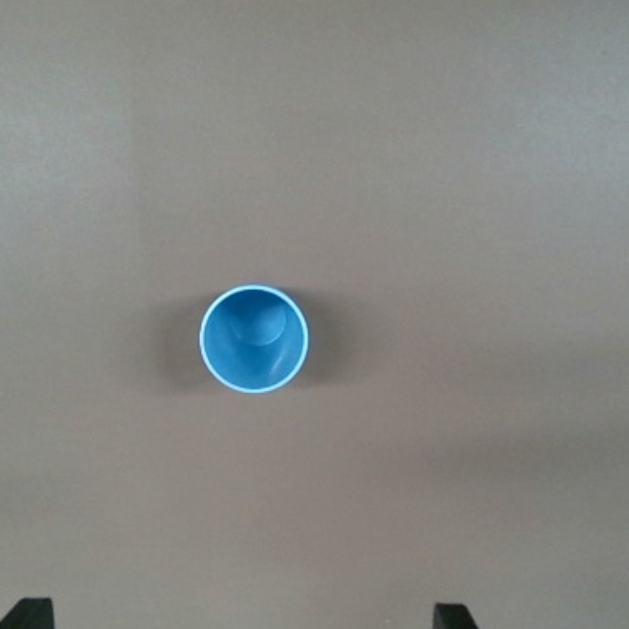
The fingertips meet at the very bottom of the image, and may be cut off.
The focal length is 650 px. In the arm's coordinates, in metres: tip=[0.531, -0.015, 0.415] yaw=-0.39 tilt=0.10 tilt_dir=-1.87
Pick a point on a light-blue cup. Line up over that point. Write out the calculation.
Light-blue cup: at (252, 330)
Going straight down, the gripper lands at: (270, 351)
Error right in the picture ≈ -0.016 m
Error up in the picture ≈ 0.016 m
Picture right, in the arm's axes = (cos(yaw), sin(yaw)) = (cos(-0.39), sin(-0.39)) = (0.925, -0.380)
Picture up, in the arm's axes = (-sin(yaw), cos(yaw)) = (0.380, 0.925)
Move = error right * picture right + error up * picture up = -0.016 * (0.925, -0.380) + 0.016 * (0.380, 0.925) = (-0.009, 0.021) m
Goal = tip + move = (0.531, -0.015) + (-0.009, 0.021) = (0.522, 0.006) m
Distance to move = sqrt((-0.009)^2 + 0.021^2) = 0.023 m
Lined up to begin with (within 0.02 m)? 0.023 >= 0.02, so no
